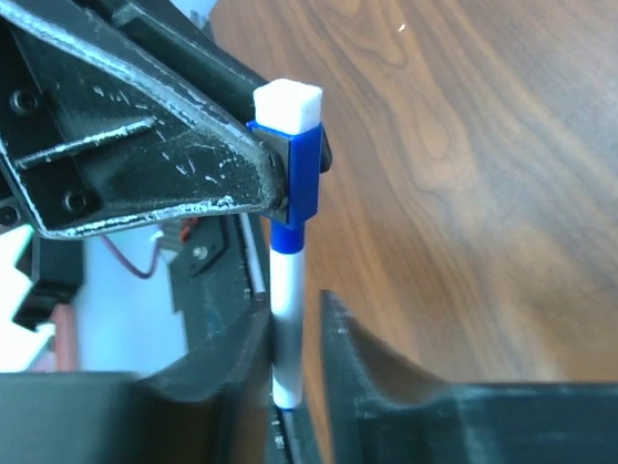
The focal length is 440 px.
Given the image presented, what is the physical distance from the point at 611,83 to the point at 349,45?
0.680ft

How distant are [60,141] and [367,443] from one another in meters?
0.116

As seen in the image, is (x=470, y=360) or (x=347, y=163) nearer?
(x=470, y=360)

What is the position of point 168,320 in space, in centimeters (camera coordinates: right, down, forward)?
(-16.0, 10.1, 48.9)

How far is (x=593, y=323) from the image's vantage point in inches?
7.94

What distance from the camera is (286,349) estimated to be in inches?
4.87

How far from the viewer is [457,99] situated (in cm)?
28.1

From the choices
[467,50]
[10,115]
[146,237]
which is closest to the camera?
[10,115]

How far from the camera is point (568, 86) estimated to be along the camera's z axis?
233 millimetres

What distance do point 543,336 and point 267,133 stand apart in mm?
191

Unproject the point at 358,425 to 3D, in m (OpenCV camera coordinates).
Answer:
(0.008, 0.032, 0.070)

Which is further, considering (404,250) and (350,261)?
(350,261)

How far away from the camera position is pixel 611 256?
20.2 centimetres

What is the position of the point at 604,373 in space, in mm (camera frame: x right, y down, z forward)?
(133, 64, 194)

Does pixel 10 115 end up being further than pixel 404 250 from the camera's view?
No

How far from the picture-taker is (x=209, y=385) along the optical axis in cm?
7.0

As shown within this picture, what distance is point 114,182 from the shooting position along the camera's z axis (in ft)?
0.385

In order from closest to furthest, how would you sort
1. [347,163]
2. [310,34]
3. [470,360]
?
[470,360]
[347,163]
[310,34]

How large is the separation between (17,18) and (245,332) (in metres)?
0.088

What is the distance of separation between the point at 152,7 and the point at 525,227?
204 mm

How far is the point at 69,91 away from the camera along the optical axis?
0.113 metres

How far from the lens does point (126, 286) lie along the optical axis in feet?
1.962
